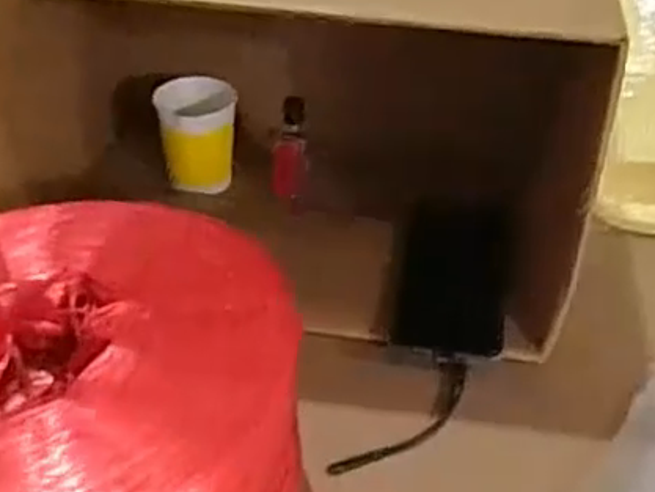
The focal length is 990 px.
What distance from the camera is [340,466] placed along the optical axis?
2.023ft

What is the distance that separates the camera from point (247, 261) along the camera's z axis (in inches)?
22.81

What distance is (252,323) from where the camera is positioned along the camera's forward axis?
0.53m

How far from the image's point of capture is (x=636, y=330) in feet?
2.40

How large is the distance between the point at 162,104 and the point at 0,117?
18.3 cm

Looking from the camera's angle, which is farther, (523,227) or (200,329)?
(523,227)

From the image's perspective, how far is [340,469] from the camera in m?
0.61

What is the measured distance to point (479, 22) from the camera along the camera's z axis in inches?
23.76

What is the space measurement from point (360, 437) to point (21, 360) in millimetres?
217

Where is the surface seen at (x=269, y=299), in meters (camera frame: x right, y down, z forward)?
(-0.033, 0.030, 0.555)

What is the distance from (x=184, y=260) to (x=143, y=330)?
0.07 meters

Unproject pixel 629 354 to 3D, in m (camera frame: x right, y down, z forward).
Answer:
(0.217, 0.078, 0.717)

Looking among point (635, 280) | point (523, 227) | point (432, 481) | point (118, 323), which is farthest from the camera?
point (635, 280)

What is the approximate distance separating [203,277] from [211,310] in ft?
0.10

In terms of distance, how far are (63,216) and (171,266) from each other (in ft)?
0.29

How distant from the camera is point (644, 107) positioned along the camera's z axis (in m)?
0.82

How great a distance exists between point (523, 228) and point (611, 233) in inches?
6.69

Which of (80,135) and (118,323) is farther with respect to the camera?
(80,135)

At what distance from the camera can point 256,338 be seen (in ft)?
1.71

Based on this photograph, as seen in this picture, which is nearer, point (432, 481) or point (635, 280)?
point (432, 481)

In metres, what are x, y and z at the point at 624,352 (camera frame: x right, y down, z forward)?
(0.215, 0.077, 0.720)

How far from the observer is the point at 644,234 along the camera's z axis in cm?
83.1

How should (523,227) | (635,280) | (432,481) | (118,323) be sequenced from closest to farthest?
(118,323), (432,481), (523,227), (635,280)
